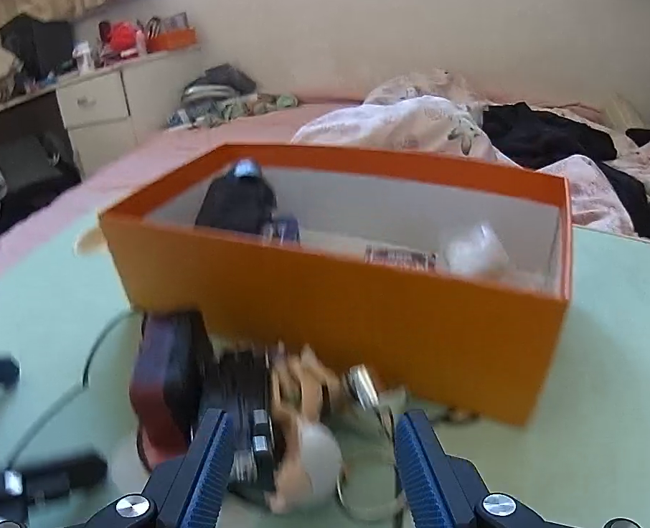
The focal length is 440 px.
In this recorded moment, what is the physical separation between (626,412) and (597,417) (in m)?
0.02

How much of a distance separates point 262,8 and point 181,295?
4.295 ft

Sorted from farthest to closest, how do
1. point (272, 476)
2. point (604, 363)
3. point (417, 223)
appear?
point (417, 223) > point (604, 363) > point (272, 476)

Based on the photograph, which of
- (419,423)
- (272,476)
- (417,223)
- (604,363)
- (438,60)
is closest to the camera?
(419,423)

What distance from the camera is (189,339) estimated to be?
0.18 metres

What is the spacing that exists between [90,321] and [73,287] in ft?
0.20

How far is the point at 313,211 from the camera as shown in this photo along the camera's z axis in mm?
317

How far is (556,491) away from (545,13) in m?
1.25

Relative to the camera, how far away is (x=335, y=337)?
0.20 meters

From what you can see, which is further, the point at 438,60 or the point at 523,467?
the point at 438,60

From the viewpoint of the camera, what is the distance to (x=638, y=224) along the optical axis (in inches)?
20.83

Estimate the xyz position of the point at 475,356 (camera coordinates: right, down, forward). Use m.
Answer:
(0.060, 0.036, 0.166)

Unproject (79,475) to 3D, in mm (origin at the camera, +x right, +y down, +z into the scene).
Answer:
(-107, 89, 153)

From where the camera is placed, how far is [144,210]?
26.8 centimetres

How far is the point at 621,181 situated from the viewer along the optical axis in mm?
574

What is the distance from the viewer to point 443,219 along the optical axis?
278mm

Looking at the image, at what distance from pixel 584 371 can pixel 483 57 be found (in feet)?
3.81

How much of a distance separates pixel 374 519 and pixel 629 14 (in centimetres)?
134.9

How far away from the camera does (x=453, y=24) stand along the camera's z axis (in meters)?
1.08

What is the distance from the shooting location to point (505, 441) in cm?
17.0

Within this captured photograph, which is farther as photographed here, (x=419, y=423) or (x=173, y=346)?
(x=173, y=346)

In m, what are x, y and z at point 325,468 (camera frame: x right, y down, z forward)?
(0.000, 0.073, 0.146)

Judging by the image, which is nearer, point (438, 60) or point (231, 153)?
point (231, 153)
